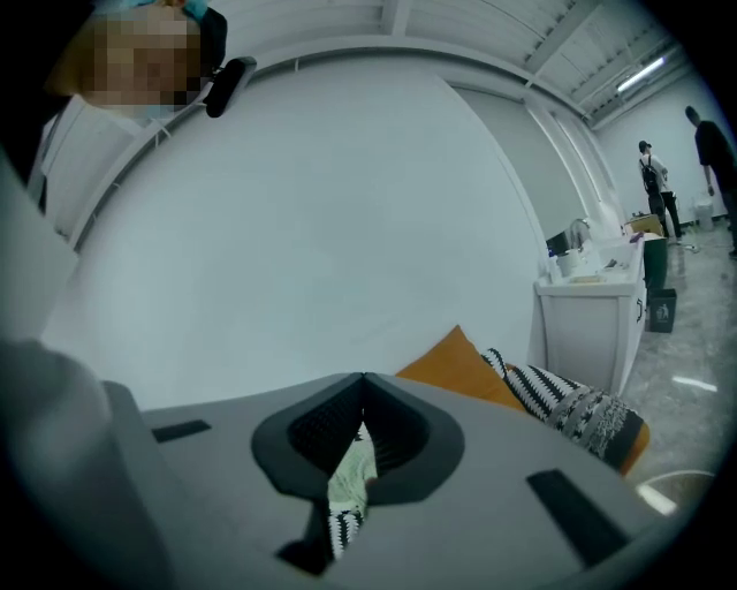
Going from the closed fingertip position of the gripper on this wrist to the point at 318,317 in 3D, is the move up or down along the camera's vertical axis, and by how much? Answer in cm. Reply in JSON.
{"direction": "down", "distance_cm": 4.9}

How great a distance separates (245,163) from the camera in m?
0.620

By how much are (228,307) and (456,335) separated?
0.931 metres

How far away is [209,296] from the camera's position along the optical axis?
60.2cm

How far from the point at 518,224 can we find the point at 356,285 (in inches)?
35.59

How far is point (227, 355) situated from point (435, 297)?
0.912 m

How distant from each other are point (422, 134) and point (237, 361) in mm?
1370

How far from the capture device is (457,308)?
66.9cm

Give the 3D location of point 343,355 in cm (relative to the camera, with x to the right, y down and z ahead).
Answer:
(-8.7, 24.9, 63.5)

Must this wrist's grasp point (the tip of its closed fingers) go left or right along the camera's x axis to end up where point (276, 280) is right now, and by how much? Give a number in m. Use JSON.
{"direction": "left", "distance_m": 0.338}

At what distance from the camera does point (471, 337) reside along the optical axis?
2.199ft

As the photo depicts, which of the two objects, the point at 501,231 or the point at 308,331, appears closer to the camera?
the point at 308,331

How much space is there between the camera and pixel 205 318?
0.599 metres

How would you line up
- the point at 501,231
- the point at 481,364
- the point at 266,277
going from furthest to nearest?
the point at 501,231
the point at 266,277
the point at 481,364

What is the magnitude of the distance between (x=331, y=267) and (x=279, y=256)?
0.695 ft

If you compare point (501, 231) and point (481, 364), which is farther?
point (501, 231)

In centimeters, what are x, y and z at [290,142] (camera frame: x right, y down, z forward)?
(-35.9, -70.4, 63.6)

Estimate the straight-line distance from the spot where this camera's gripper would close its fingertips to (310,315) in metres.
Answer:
0.564

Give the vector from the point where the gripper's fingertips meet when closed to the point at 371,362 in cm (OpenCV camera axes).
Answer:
(2.6, 22.6, 53.4)

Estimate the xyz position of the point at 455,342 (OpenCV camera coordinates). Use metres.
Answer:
(0.338, 0.200, 0.603)

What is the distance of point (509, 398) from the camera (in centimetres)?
45.2

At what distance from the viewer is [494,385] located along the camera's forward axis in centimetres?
48.4

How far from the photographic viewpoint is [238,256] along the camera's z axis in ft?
2.018

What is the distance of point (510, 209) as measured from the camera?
0.705m

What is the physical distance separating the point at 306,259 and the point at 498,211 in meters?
0.925

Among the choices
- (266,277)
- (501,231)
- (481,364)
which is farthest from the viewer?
(501,231)
